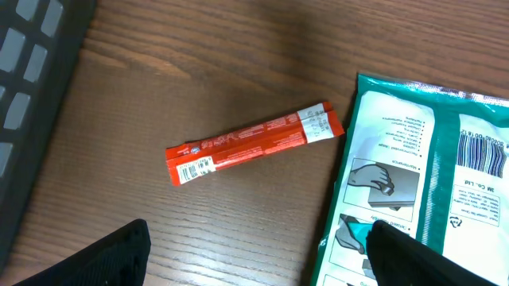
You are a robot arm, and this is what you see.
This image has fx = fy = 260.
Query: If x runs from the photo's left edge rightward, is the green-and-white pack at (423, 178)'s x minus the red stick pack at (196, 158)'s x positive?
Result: yes
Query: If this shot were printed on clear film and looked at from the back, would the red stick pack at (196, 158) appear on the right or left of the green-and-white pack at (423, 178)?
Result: right
